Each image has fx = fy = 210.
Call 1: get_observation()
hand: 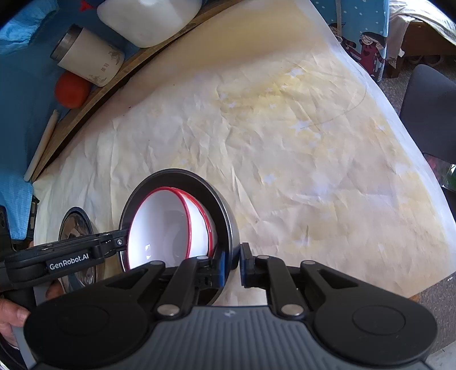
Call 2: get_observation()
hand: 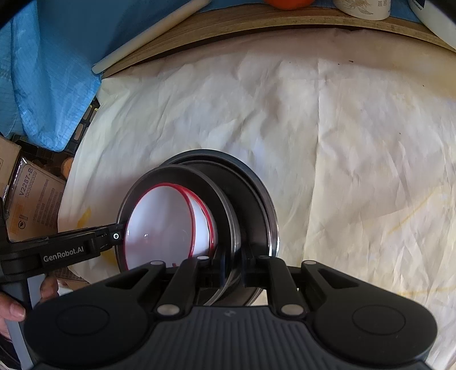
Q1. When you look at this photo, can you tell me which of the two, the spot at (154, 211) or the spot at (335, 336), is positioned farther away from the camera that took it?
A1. The spot at (154, 211) is farther.

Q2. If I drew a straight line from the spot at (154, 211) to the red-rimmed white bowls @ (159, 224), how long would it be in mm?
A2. I get 11 millimeters.

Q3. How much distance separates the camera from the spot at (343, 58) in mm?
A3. It's about 184 millimeters away.

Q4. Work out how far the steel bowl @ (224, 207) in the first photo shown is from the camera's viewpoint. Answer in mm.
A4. Approximately 134 millimeters.

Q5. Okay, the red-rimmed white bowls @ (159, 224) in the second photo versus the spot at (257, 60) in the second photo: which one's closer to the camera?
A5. The red-rimmed white bowls @ (159, 224) in the second photo.

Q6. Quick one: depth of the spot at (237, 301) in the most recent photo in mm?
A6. Depth: 146 millimeters.

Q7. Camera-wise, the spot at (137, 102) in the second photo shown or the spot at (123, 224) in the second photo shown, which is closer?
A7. It looks like the spot at (123, 224) in the second photo shown is nearer.

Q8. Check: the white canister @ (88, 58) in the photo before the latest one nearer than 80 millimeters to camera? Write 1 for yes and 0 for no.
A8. 0

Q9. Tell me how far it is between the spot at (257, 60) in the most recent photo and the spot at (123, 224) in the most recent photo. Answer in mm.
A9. 243 millimeters

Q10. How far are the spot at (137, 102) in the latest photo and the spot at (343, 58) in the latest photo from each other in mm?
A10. ~318 millimeters

